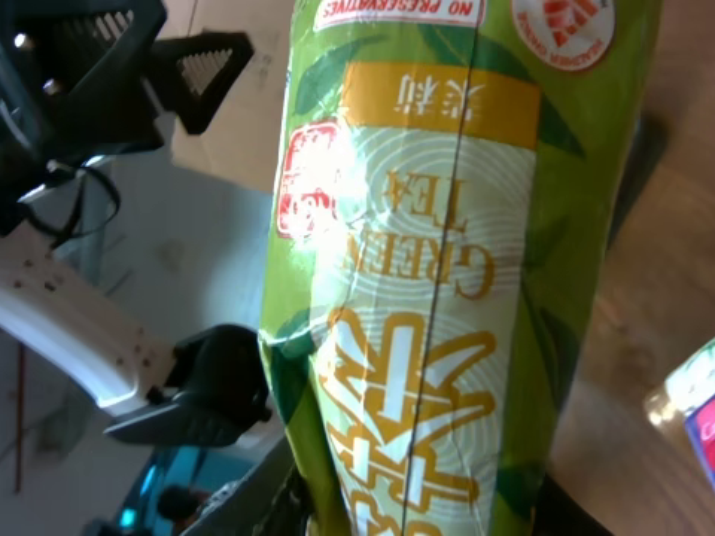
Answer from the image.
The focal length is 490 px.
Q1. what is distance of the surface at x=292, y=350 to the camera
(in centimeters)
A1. 7.0

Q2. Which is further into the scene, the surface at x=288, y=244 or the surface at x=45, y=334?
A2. surface at x=45, y=334

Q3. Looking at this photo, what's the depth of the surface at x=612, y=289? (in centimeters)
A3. 54.7

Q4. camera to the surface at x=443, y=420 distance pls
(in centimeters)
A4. 6.2

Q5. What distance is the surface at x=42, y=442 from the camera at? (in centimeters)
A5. 411.8

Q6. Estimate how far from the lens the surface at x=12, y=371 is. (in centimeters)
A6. 385.3

